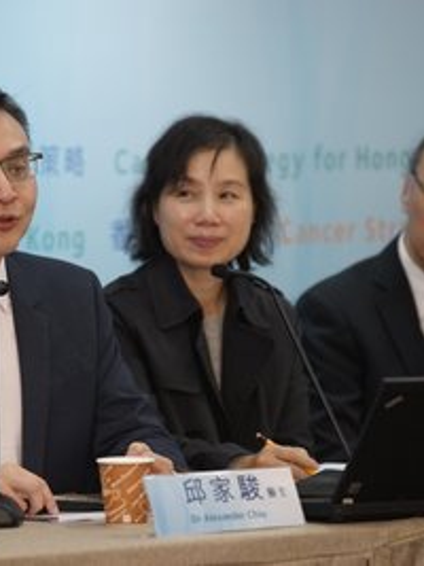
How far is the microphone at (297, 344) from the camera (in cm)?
685.0
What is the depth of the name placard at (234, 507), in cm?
628.8
